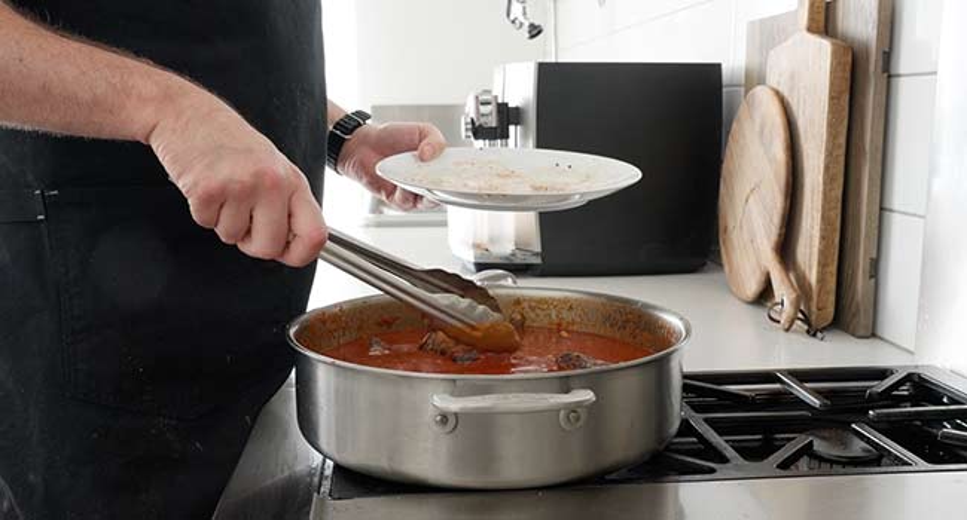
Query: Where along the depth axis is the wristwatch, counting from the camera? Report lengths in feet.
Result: 5.1
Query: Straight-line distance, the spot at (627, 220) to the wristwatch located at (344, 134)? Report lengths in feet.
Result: 1.5
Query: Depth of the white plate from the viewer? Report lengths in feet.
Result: 4.4
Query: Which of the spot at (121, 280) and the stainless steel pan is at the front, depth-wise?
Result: stainless steel pan
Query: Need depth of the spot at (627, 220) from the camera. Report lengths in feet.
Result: 6.1
